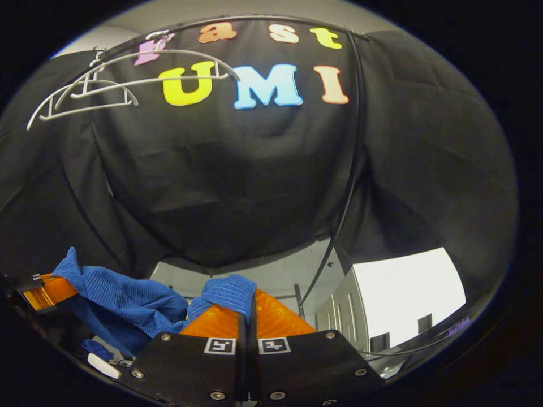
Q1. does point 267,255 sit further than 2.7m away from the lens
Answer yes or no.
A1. No.

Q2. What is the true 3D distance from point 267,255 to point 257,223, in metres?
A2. 0.330

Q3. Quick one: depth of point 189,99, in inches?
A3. 28.4

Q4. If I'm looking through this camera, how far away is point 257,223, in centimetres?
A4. 105.4

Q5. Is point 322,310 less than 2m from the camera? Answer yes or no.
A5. Yes.

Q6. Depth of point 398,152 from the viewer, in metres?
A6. 0.717

